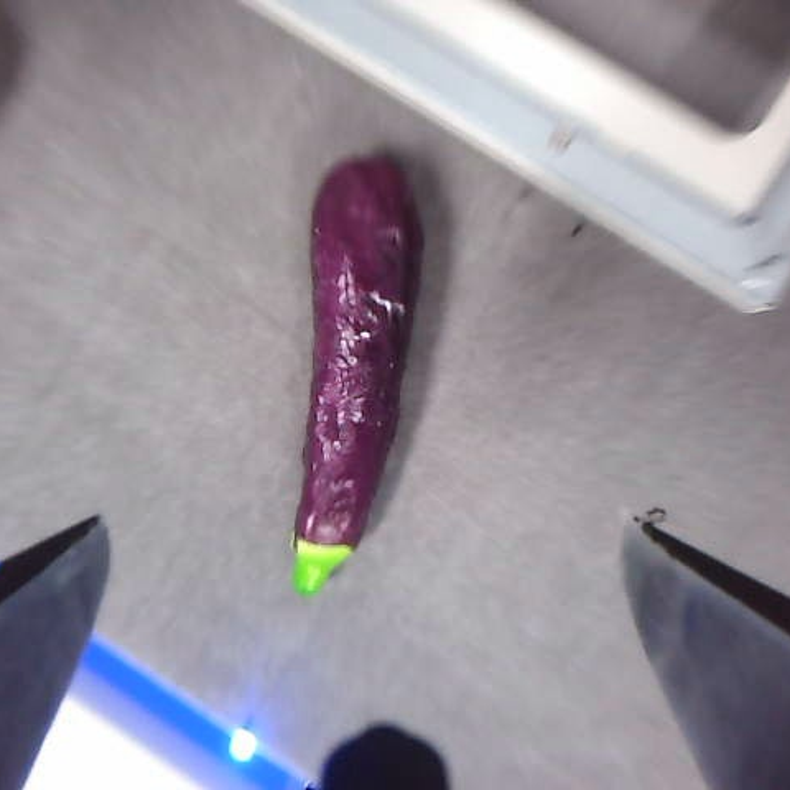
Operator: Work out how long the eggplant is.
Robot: Approximately 14.7 centimeters.
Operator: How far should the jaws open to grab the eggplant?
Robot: roughly 3.2 centimeters
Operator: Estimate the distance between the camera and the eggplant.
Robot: Maybe 25.9 centimeters.
